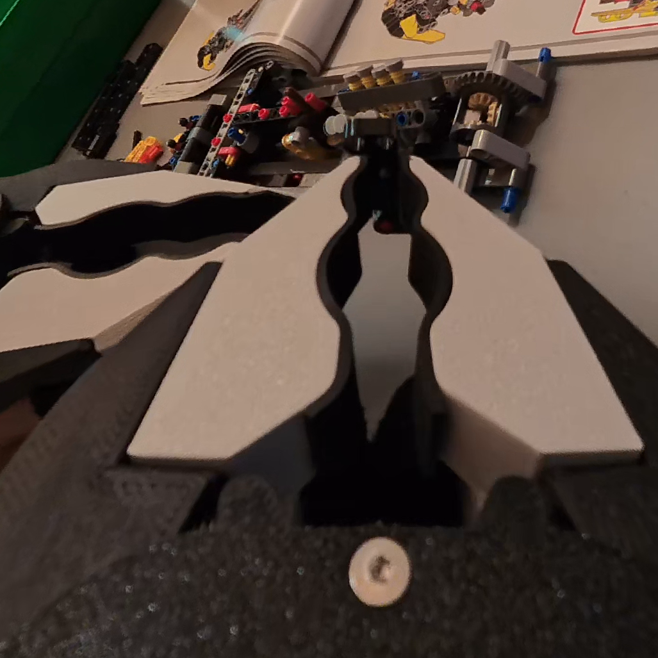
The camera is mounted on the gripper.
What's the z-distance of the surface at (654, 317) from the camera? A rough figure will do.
5 inches.
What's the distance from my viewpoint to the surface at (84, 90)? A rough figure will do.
21 inches.
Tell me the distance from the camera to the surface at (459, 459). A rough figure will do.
3 inches.
